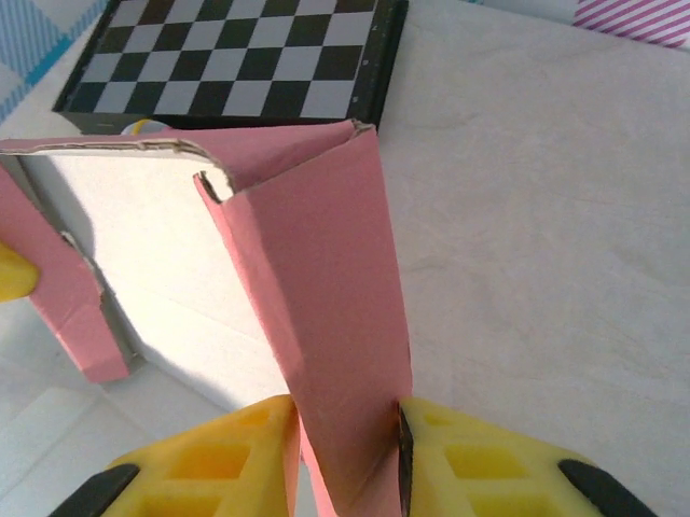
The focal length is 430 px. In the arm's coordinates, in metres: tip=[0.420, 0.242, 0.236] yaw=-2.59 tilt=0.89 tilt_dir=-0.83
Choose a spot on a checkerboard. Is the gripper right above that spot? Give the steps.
Checkerboard: pixel (185, 64)
Going straight down, the gripper lands at: (346, 419)
Gap right in the image ≈ -0.202 m
Gap up in the image ≈ 0.351 m
Image right, in the arm's axes = (cos(yaw), sin(yaw)) = (cos(-2.59), sin(-2.59)) = (-0.852, -0.524)
Image up, in the arm's axes = (-sin(yaw), cos(yaw)) = (0.524, -0.852)
Move = gap right × image right + gap up × image up = -0.202 × (-0.852, -0.524) + 0.351 × (0.524, -0.852) = (0.356, -0.193) m
New position = tip + move = (0.420, 0.242) + (0.356, -0.193) = (0.776, 0.049) m
Distance to move = √(0.356² + (-0.193)²) = 0.405 m
Lined up (within 0.02 m)? 0.405 ≥ 0.02, so no
